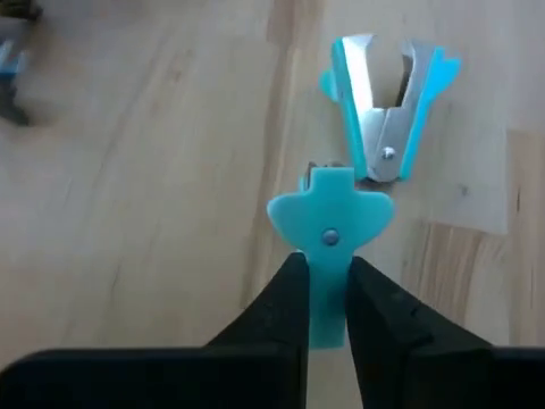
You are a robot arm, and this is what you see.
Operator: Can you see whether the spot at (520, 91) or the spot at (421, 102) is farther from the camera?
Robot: spot at (520, 91)
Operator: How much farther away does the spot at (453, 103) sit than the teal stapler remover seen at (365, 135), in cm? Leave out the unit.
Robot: 2.7
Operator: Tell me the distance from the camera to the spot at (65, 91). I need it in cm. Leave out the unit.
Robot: 15.7
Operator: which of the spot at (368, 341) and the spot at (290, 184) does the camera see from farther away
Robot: spot at (290, 184)
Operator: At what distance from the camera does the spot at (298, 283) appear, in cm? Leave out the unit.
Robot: 8.5
